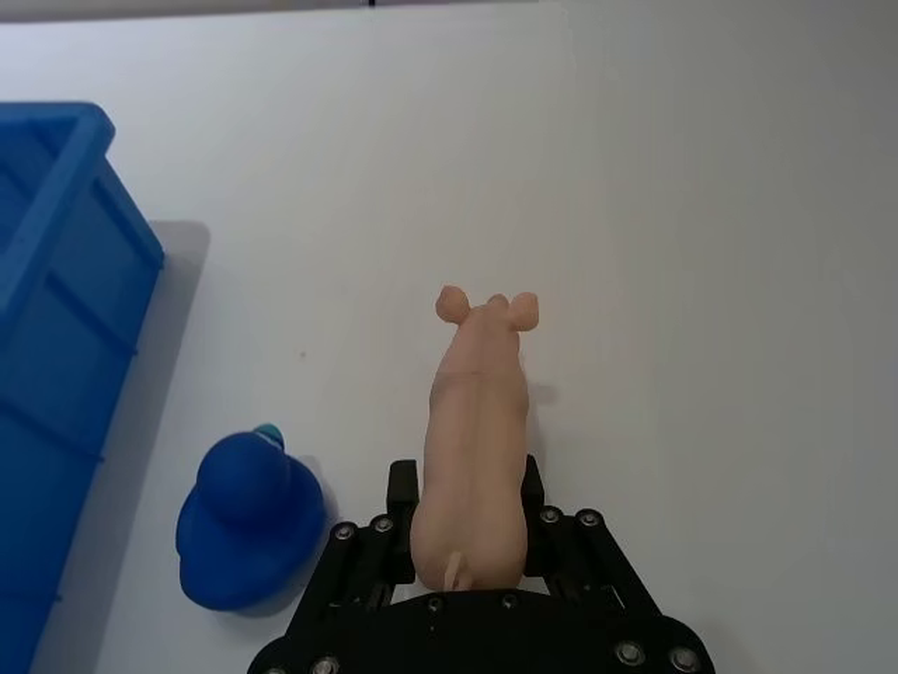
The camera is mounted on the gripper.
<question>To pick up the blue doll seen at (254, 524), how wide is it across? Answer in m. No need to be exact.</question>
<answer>0.04 meters wide.</answer>
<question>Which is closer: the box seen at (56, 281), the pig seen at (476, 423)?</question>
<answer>The pig, by the look of it.</answer>
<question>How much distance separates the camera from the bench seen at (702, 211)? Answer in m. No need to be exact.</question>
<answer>0.27 meters, roughly.</answer>
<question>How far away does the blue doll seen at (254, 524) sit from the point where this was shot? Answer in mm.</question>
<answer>About 161 millimeters from the camera.</answer>
